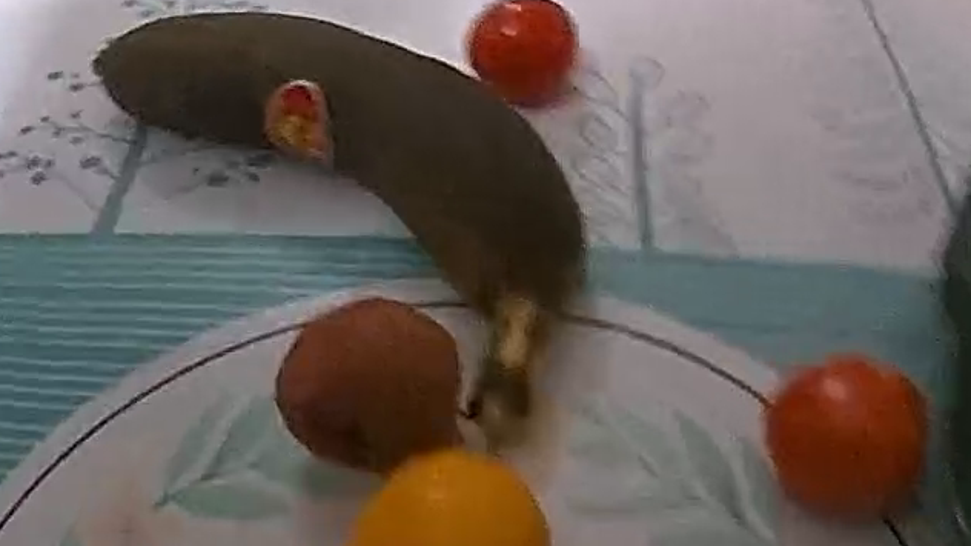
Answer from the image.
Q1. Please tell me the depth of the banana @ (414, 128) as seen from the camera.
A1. 18.8 centimetres.

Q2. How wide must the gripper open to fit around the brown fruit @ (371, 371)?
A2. 3.2 centimetres.

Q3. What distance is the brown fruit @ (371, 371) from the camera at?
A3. 15.8 centimetres.

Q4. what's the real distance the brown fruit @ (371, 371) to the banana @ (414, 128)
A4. 6.0 centimetres.

